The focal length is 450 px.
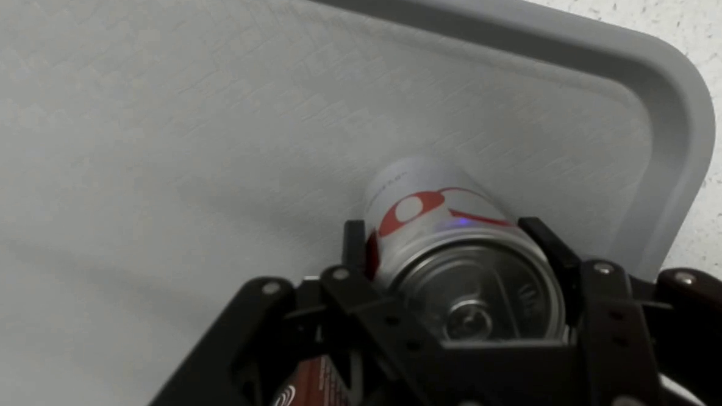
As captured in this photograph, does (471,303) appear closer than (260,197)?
Yes

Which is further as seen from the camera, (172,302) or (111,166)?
(172,302)

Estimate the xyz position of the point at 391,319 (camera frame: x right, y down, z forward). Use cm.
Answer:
(0.7, 2.5, 9.7)

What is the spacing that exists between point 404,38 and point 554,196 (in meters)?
0.112

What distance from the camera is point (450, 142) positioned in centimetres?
22.0

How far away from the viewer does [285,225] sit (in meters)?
0.232

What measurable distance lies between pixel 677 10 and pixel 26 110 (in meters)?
0.308

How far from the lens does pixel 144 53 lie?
0.202m

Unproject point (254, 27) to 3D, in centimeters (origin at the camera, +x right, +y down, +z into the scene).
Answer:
(-4.8, -7.9, 20.0)

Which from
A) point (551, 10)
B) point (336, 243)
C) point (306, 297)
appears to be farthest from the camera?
point (336, 243)

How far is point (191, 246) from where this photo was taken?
0.234 m

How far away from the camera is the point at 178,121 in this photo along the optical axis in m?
0.213

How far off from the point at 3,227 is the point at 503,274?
0.797 ft

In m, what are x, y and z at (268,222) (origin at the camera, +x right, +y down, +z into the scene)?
(-0.048, 0.010, 0.231)

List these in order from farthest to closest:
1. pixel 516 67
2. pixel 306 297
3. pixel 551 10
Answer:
pixel 516 67 > pixel 551 10 > pixel 306 297

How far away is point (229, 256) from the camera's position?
0.775 feet

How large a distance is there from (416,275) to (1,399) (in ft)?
0.907

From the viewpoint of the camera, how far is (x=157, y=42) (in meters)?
0.201

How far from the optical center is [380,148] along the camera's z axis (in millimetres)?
220

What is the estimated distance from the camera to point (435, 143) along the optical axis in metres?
0.220

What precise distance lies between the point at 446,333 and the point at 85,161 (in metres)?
0.190

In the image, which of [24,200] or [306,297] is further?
[24,200]

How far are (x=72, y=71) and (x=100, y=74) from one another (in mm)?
13
